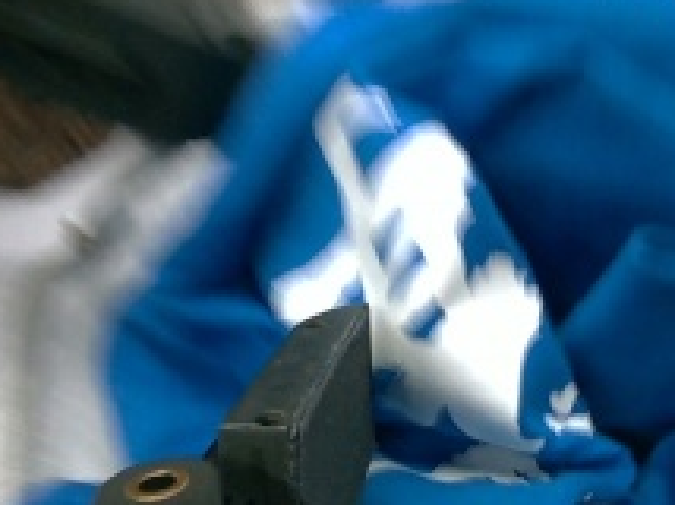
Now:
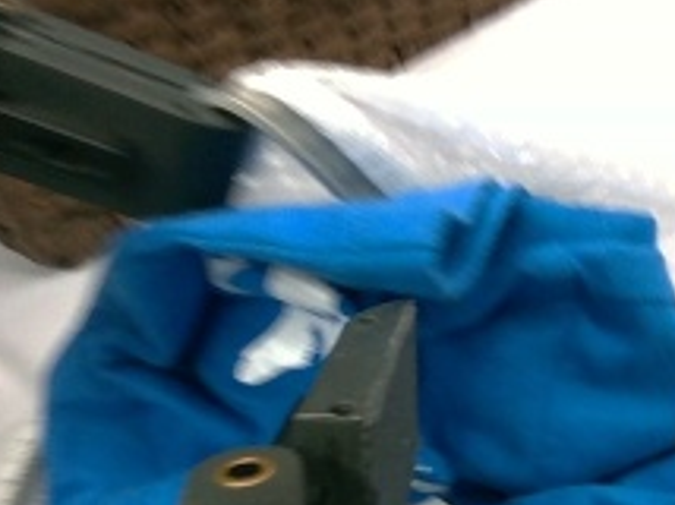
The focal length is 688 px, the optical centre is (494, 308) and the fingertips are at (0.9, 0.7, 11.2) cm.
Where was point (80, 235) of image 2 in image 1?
[35, 156]
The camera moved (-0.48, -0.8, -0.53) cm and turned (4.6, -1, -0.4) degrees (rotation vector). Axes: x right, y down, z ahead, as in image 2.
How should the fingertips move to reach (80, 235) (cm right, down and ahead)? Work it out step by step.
Match in image 1: (35, 156)
Lens distortion: small
Without the rotation = (35, 156) rotated by (-4.6, 1, 0.4) degrees = (59, 211)
Parallax in y = 211 - 235 = -24 px
Pixels from centre = 211 - 308 = -97 px
Depth = (focal length × move down - pixels from centre × move ahead) / parallax = (688 × (-0.8) - (-97) × (-0.53)) / (-24) = (-550.4 - 51.41) / (-24) = -601.81 / (-24) = 25.1 cm
Right of the camera ≈ -15.3 cm
Down from the camera ≈ -2.7 cm
From the fingertips = (right, down, depth) - fingertips = (-15.3, -2.7, 25.1) - (0.9, 0.7, 11.2) = (-16.2, -3.4, 13.9) cm
If I closed now, would that point be between the fingertips? no
